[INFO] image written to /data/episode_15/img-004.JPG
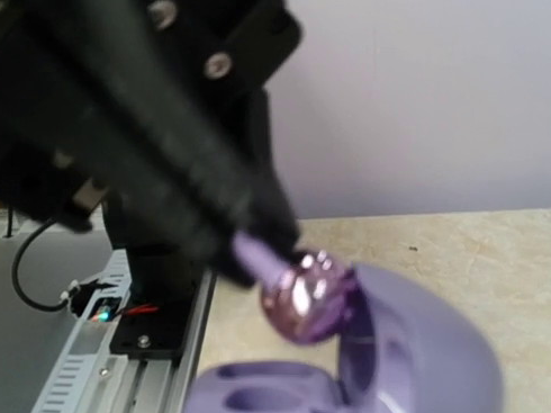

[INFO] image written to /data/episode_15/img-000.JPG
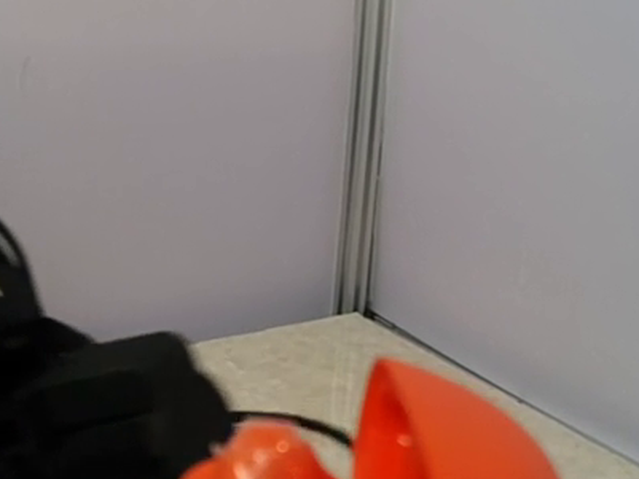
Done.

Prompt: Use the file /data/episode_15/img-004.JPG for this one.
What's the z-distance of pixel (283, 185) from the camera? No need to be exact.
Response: approx. 78 cm

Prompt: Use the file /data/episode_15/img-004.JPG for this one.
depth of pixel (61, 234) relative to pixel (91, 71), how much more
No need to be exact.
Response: approx. 64 cm

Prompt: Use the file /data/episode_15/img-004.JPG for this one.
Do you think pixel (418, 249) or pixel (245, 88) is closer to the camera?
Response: pixel (245, 88)

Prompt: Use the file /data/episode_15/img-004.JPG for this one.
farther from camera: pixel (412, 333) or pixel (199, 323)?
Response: pixel (199, 323)

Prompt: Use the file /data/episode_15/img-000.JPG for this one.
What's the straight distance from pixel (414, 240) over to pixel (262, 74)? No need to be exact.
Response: approx. 27 cm

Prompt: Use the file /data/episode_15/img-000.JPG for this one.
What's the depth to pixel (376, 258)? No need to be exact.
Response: approx. 103 cm

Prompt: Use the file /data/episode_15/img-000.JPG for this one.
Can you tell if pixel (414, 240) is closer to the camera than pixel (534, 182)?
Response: no

